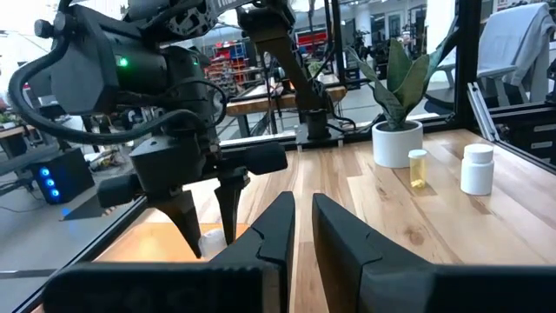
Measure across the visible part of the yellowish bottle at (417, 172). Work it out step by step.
Physical size ~ 6.8 cm
Endpoints: (417, 149), (417, 188)
Apparent size = 188 - 149 = 39 px
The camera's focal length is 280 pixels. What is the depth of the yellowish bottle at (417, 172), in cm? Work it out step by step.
Depth = focal length * physical size / apparent size = 280 * 6.8 / 39 = 48.8 cm
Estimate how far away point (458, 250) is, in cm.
33.4
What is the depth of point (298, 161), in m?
0.716
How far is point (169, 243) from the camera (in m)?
0.387
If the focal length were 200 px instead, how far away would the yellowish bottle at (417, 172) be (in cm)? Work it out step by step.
Depth = focal length * physical size / apparent size = 200 * 6.8 / 39 = 34.9 cm
